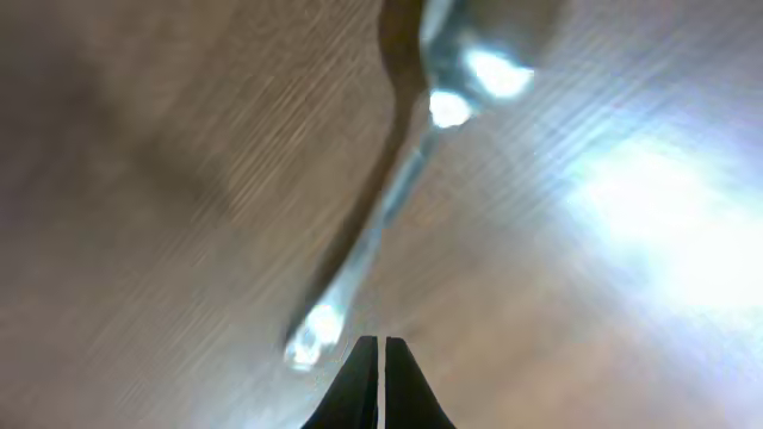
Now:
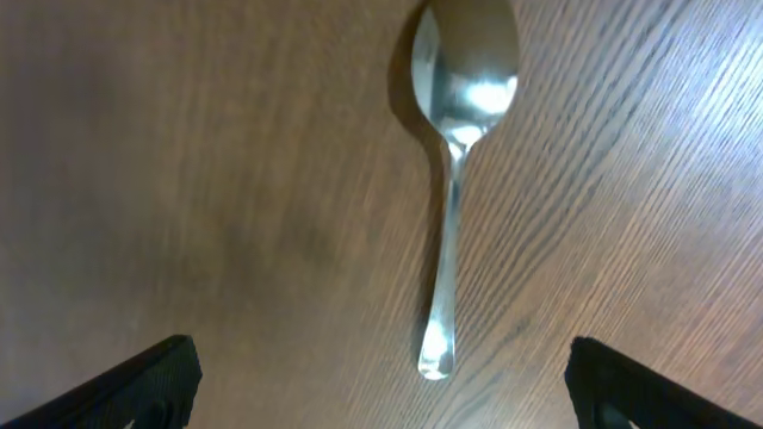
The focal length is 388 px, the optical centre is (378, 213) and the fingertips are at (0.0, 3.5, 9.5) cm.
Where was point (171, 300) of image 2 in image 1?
out of view
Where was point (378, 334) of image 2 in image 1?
[250, 301]
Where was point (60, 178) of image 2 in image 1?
out of view
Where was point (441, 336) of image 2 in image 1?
[329, 323]
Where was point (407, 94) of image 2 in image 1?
[408, 13]
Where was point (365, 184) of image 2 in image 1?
[304, 111]
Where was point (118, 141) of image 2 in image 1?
out of view
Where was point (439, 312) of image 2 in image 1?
[336, 296]
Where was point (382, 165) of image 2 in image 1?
[335, 95]
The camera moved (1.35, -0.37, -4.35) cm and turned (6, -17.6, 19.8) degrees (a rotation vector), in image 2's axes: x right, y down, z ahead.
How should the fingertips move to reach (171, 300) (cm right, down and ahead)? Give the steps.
Same point in image 1: out of view, so can't triangulate
Depth by eye ≈ 21.1 cm
Right of the camera ≈ -11.4 cm
Down from the camera ≈ 4.8 cm
Offset = (right, down, depth) - fingertips = (-11.4, 4.8, 21.1) - (0.0, 3.5, 9.5) = (-11.4, 1.3, 11.6) cm
Between the fingers? no
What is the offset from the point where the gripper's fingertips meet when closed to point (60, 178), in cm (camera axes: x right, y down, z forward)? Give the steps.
Same point in image 1: out of view, so can't triangulate
Depth by eye ≈ 19.3 cm
Right of the camera ≈ -16.0 cm
Down from the camera ≈ -1.8 cm
Offset = (right, down, depth) - fingertips = (-16.0, -1.8, 19.3) - (0.0, 3.5, 9.5) = (-16.0, -5.3, 9.8) cm
Between the fingers? no
